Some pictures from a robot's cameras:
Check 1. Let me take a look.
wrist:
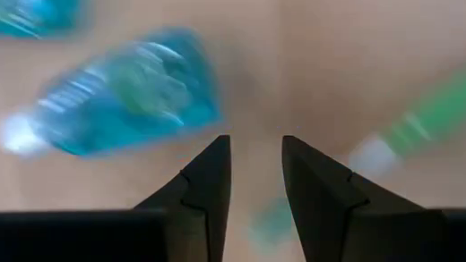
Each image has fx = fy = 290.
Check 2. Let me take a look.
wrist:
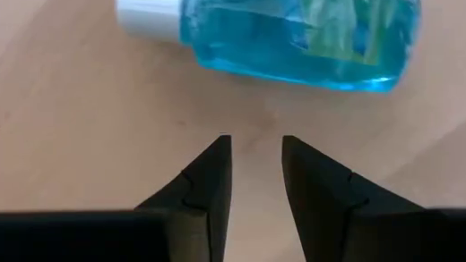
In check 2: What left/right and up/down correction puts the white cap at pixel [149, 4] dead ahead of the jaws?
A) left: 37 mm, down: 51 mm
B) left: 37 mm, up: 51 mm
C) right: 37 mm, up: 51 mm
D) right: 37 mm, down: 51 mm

B)

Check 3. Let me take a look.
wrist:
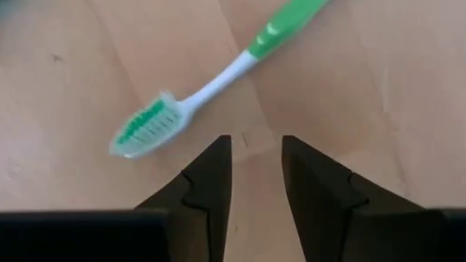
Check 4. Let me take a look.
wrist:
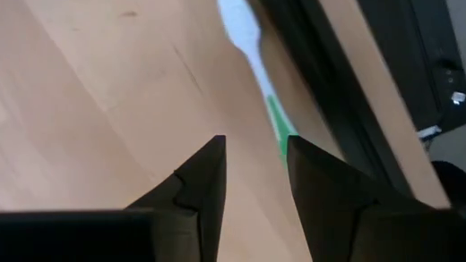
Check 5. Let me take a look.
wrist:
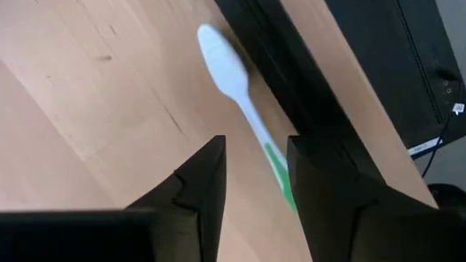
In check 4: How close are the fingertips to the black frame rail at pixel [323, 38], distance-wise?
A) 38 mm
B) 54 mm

B)

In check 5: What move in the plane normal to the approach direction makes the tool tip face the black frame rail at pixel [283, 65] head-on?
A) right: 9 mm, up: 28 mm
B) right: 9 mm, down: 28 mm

A)

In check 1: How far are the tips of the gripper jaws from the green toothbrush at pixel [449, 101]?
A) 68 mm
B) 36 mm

A)

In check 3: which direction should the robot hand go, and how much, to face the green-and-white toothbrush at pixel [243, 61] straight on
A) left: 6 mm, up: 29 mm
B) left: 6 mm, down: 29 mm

A)

